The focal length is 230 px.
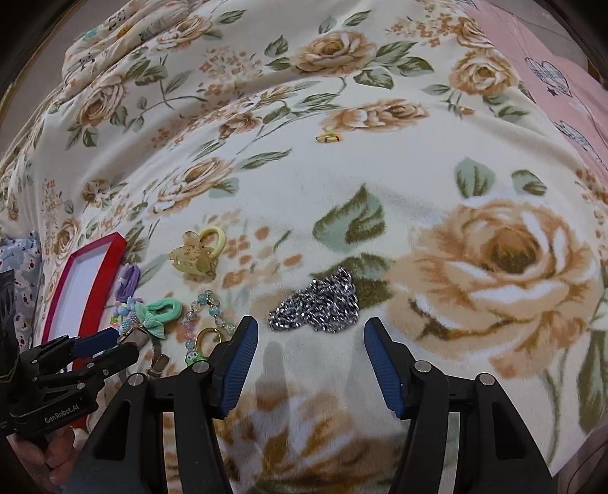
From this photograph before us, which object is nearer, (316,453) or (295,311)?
(316,453)

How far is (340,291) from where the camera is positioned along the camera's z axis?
134mm

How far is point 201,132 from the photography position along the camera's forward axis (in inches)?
14.45

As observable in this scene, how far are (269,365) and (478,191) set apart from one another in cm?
19.3

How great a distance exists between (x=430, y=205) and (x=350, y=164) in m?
0.09

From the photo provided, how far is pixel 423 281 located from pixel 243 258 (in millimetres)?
128

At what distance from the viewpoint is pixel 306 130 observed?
267mm

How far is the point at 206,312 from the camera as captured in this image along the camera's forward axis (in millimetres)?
157

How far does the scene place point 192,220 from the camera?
0.23 meters

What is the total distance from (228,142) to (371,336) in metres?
0.34

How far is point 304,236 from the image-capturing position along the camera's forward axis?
0.546 feet

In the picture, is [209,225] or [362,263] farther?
[209,225]

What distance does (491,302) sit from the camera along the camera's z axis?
0.10 metres

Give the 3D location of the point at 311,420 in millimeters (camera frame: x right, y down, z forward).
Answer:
(2, 77, 94)

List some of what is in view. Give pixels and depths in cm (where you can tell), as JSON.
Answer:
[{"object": "floral blanket", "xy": [380, 171], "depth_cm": 18.3}, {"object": "silver chain", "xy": [319, 304]}]

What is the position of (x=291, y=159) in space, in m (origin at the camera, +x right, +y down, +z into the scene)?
(-0.017, -0.107, 0.231)

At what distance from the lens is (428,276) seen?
0.12 m

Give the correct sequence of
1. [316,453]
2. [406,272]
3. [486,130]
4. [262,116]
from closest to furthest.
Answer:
[316,453] < [406,272] < [486,130] < [262,116]
